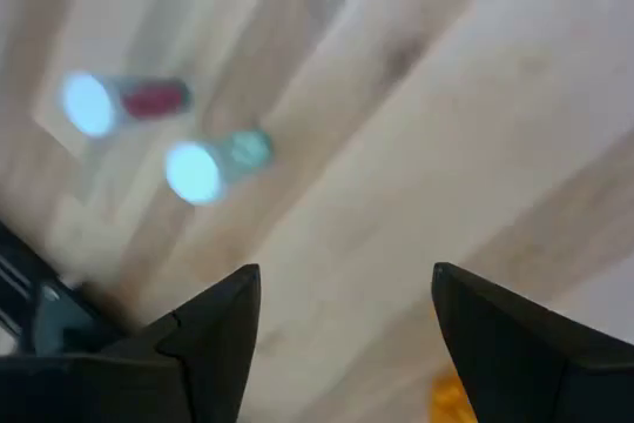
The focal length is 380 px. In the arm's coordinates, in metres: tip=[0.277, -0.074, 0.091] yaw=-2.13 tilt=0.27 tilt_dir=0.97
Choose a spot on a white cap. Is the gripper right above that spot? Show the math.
White cap: pixel (194, 172)
Where the gripper would land: (382, 189)
Gap right in the image ≈ -0.073 m
Gap up in the image ≈ 0.018 m
Image right, in the arm's axes = (cos(yaw), sin(yaw)) = (cos(-2.13), sin(-2.13)) = (-0.531, -0.848)
Image up, in the arm's axes = (-sin(yaw), cos(yaw)) = (0.848, -0.531)
Move = gap right * image right + gap up * image up = -0.073 * (-0.531, -0.848) + 0.018 * (0.848, -0.531) = (0.054, 0.052) m
Target = tip + move = (0.277, -0.074) + (0.054, 0.052) = (0.331, -0.022) m
Distance to move = sqrt(0.054^2 + 0.052^2) = 0.075 m
Lined up (within 0.02 m)? 0.075 >= 0.02, so no
